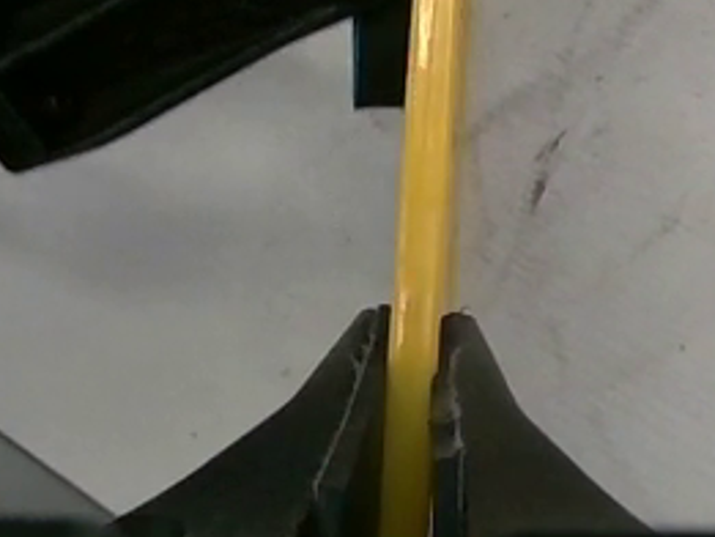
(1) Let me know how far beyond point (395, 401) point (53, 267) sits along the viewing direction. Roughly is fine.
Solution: 11 inches
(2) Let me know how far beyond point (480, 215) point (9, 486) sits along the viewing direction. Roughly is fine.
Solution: 2 inches
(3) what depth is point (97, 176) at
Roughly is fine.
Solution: 15 inches
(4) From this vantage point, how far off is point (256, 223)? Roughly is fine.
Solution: 14 inches
